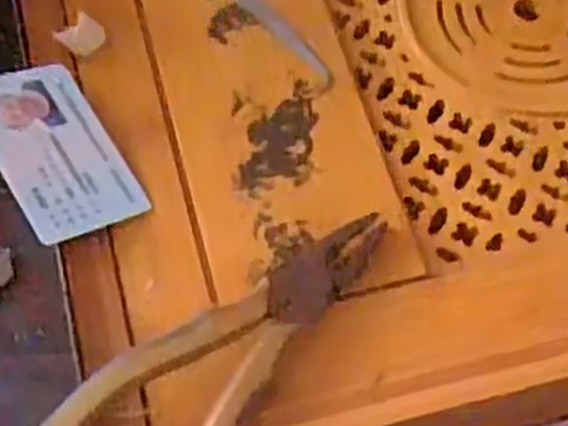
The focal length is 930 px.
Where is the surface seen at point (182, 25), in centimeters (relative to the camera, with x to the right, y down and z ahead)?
(-5.0, -9.3, 46.5)

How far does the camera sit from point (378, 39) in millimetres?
465

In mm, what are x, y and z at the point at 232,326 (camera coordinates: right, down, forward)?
(-21, 45, 365)

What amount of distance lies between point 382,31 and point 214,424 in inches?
8.79

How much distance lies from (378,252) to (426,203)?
1.51 inches

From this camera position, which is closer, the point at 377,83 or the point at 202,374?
the point at 202,374

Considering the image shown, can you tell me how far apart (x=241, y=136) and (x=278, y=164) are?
23 millimetres

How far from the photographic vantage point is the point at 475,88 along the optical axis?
453 millimetres

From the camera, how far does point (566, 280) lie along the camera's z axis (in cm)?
40.7

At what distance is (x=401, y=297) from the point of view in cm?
39.6

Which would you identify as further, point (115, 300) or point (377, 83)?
point (377, 83)

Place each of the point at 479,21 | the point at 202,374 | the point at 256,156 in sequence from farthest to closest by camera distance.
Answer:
1. the point at 479,21
2. the point at 256,156
3. the point at 202,374

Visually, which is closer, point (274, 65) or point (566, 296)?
point (566, 296)

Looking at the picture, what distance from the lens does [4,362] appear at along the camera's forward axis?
0.36m

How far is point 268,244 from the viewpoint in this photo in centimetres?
40.5

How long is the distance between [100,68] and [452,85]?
0.17 meters

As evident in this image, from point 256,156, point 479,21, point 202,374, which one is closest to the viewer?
point 202,374

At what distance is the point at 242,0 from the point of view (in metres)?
0.47

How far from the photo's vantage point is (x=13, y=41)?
429mm

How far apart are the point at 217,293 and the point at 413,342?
0.09 meters

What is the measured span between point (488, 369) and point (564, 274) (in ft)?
0.18

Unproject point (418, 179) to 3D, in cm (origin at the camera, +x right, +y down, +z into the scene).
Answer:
(6.2, -1.5, 42.7)

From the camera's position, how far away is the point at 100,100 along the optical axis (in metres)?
0.44
